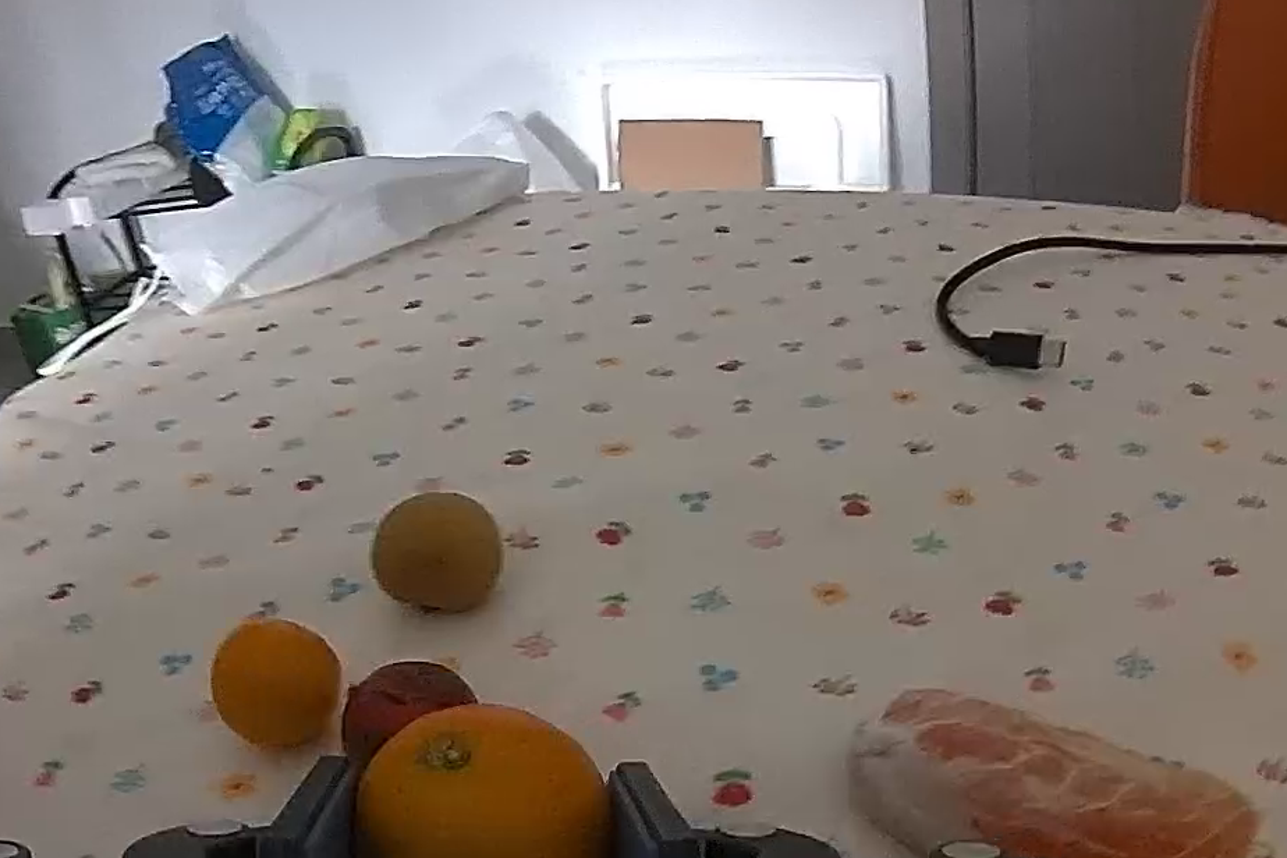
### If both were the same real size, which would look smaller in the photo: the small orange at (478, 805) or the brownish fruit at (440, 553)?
The brownish fruit

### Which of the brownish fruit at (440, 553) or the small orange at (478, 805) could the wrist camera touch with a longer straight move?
The brownish fruit

